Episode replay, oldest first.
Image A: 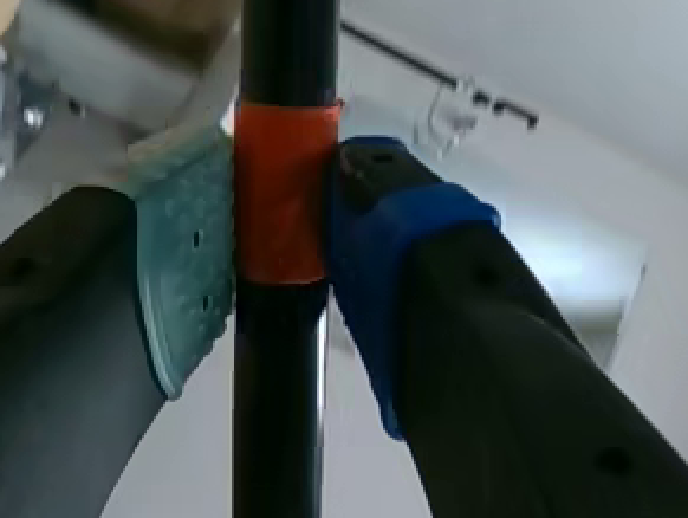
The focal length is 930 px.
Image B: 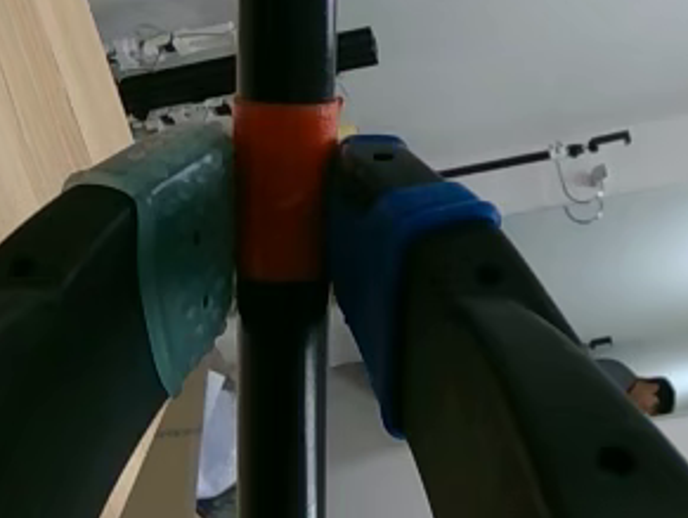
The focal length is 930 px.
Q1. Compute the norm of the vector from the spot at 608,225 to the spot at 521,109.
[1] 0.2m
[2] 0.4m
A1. [2]

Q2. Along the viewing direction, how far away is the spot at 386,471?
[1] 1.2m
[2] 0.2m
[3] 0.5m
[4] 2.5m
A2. [4]

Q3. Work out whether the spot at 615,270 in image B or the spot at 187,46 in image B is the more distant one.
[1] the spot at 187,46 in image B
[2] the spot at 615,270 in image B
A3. [2]

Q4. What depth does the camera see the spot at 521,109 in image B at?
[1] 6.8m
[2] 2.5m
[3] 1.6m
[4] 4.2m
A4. [2]

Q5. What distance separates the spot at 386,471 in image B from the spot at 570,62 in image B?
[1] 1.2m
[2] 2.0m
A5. [1]

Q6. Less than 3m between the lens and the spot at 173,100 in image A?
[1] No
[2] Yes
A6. [2]

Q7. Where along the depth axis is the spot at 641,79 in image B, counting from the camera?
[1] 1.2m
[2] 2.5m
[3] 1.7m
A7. [2]

